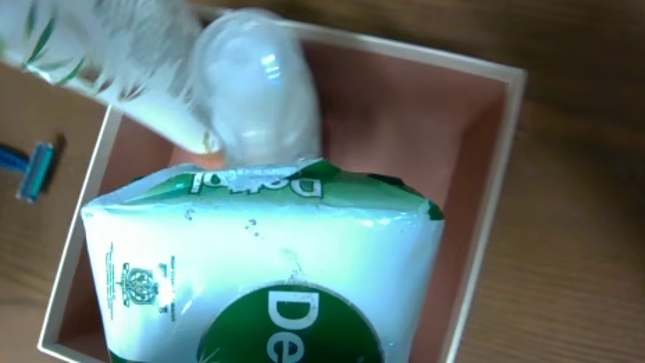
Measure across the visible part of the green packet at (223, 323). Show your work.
Actual size: about 4.9 cm
Edges: (103, 323), (416, 323)
Size in pixels = 416 - 103 = 313 px
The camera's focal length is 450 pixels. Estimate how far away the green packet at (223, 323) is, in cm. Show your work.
Depth = focal length * actual size / size in pixels = 450 * 4.9 / 313 = 7.0 cm
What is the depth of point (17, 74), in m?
0.344
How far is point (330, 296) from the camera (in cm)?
6.5
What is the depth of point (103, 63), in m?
0.153
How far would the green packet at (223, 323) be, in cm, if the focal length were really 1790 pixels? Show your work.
Depth = focal length * actual size / size in pixels = 1790 * 4.9 / 313 = 28.0 cm
